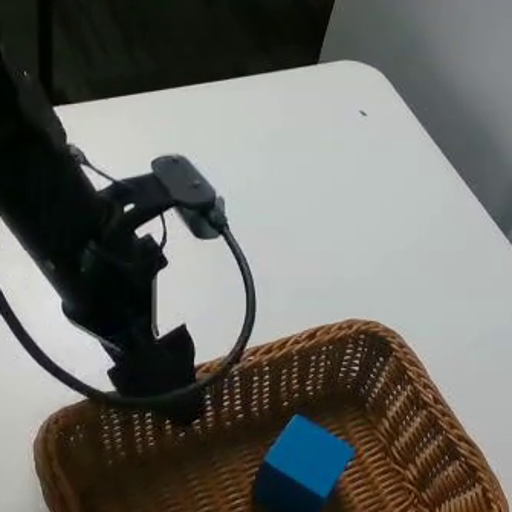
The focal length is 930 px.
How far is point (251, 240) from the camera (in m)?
0.840
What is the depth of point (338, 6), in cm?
117.2
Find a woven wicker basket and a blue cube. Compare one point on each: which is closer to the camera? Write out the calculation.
Woven wicker basket: pixel (416, 506), depth: about 70.2 cm
Blue cube: pixel (298, 476), depth: about 63.4 cm
Comparison: 63.4 < 70.2
Closer: blue cube
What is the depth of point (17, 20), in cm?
209.9
